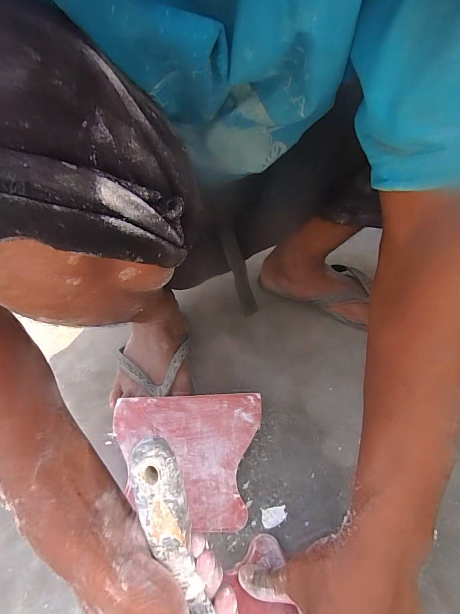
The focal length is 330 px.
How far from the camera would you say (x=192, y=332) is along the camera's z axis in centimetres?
52.2

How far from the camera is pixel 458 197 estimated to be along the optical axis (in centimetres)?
18.6

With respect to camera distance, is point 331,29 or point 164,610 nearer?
point 331,29

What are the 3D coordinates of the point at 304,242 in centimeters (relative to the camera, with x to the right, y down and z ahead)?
(10.7, -9.3, 48.0)

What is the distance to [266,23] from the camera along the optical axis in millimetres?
163

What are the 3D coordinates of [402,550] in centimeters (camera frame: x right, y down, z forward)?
(11.1, 15.6, 21.4)

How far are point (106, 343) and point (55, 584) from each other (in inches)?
11.50

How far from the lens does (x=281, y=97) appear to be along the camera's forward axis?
0.743 feet

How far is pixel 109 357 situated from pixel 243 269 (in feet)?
0.79

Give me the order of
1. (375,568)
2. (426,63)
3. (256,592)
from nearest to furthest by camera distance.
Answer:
1. (426,63)
2. (375,568)
3. (256,592)

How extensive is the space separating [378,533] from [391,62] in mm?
271

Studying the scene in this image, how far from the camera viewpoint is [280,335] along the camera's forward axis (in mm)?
499

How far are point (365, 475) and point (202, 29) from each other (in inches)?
10.88

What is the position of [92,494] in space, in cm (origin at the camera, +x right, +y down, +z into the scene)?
(-9.1, 12.4, 22.1)

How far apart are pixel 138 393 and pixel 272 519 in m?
0.20

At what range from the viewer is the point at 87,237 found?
0.476 feet

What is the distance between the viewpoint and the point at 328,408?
0.41 metres

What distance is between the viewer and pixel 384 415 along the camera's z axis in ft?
0.72

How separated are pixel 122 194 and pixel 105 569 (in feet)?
0.69

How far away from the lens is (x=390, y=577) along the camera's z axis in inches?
8.46

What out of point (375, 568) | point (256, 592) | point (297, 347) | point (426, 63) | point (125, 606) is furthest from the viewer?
point (297, 347)

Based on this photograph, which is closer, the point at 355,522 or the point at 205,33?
the point at 205,33

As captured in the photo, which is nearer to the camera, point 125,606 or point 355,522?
point 125,606
